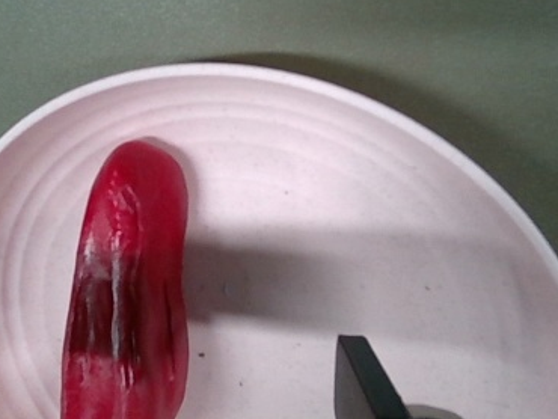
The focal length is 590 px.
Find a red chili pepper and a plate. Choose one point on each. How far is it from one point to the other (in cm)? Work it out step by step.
Red chili pepper: at (127, 344), depth ≈ 16.2 cm
Plate: at (341, 220), depth ≈ 17.1 cm
Gap in the image plane ≈ 7.0 cm
Depth gap = 17.1 - 16.2 = 0.9 cm
Total distance = √(gap in the image plane² + depth gap²) = √(7.0² + 0.9²) = 7.1 cm
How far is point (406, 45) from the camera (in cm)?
15.5
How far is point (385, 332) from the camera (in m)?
0.178
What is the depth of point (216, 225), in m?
0.182
